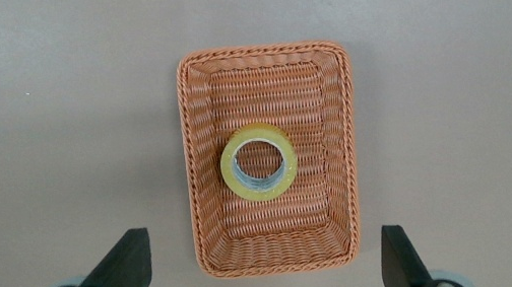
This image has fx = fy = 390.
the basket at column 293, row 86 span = 34.2 centimeters
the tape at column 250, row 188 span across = 11.2 centimeters
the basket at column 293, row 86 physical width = 24.4 centimeters
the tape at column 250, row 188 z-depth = 59.0 centimeters
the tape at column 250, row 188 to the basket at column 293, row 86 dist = 16.7 centimeters
